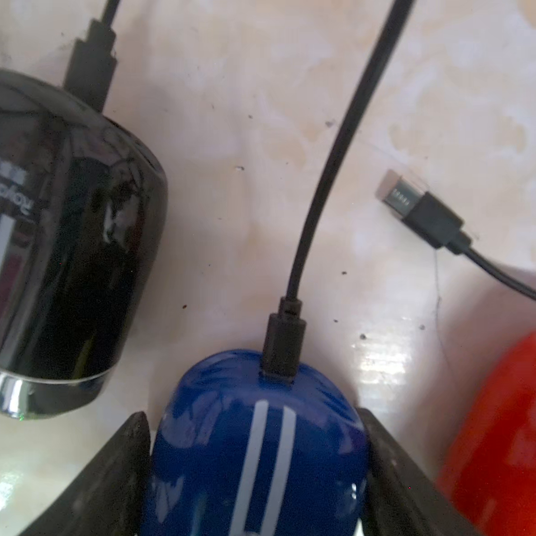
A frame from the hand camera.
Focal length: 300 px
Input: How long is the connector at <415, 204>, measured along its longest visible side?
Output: About 0.028 meters, I think.
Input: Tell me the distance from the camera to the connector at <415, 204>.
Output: The depth is 0.083 meters.
